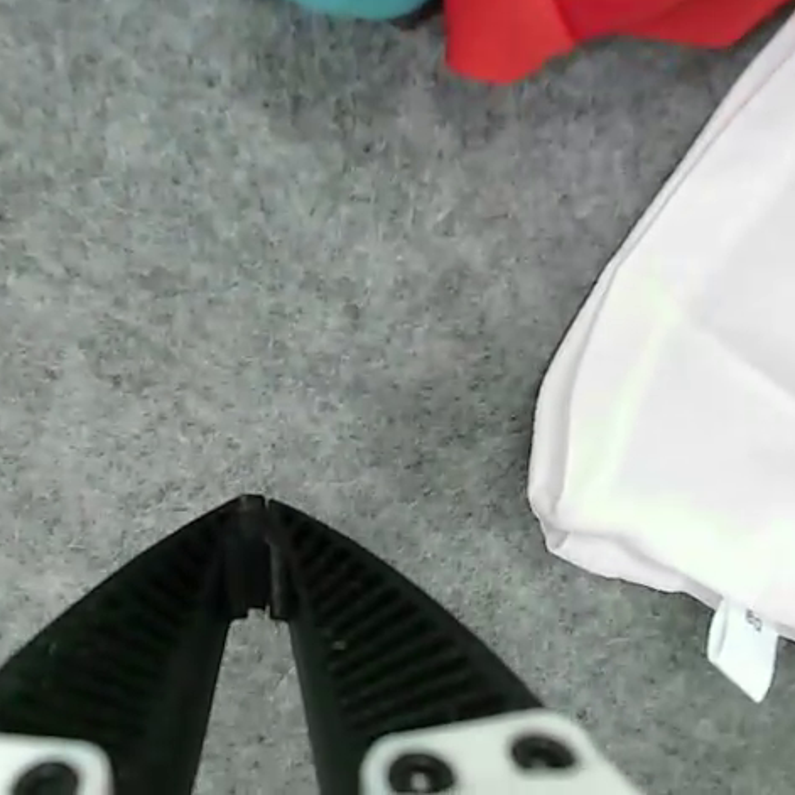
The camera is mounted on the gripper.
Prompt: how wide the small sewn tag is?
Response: About 0.7 in.

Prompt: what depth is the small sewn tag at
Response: About 6.1 in.

